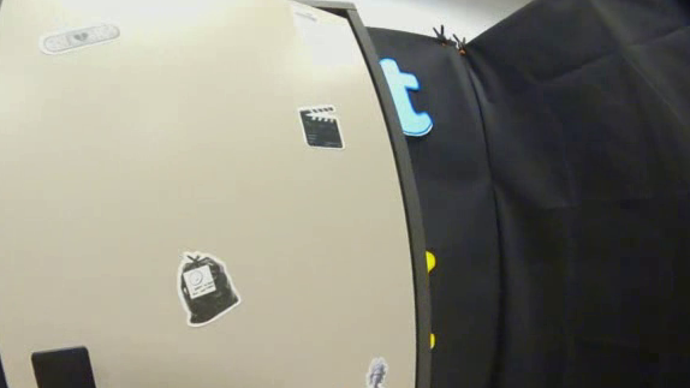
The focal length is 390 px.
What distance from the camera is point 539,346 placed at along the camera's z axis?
3.152ft

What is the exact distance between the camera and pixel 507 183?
1132mm

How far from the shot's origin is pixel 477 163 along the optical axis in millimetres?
1158

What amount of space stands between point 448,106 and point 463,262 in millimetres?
520

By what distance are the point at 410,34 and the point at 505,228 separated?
739 mm

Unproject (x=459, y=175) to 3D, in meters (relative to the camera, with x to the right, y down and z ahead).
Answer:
(0.338, -0.070, 1.121)

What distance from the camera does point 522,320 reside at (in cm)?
102.8

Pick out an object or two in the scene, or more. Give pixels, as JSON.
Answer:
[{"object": "shoe cabinet door", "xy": [197, 296]}]

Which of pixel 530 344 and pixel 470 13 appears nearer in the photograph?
pixel 530 344

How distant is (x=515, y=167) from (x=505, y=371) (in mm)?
672

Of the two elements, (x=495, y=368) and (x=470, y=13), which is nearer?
(x=495, y=368)

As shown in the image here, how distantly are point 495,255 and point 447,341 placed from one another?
320 millimetres

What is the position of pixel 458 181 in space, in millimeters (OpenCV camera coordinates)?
(333, -50, 1116)

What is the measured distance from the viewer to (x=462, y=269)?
3.478 ft

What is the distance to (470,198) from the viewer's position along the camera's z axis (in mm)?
1119

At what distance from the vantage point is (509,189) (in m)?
1.127

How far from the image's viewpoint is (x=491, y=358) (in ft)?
3.447
